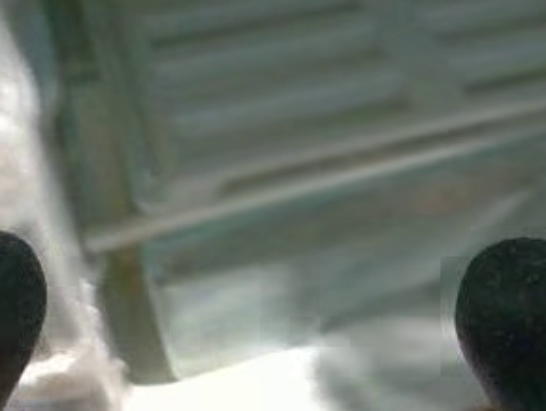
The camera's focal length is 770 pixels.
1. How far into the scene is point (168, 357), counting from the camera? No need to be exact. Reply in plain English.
Its depth is about 0.51 metres.
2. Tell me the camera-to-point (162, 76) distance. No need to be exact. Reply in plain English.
0.35 metres from the camera.
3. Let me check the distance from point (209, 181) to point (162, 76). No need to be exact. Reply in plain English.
Best guess: 0.06 metres.
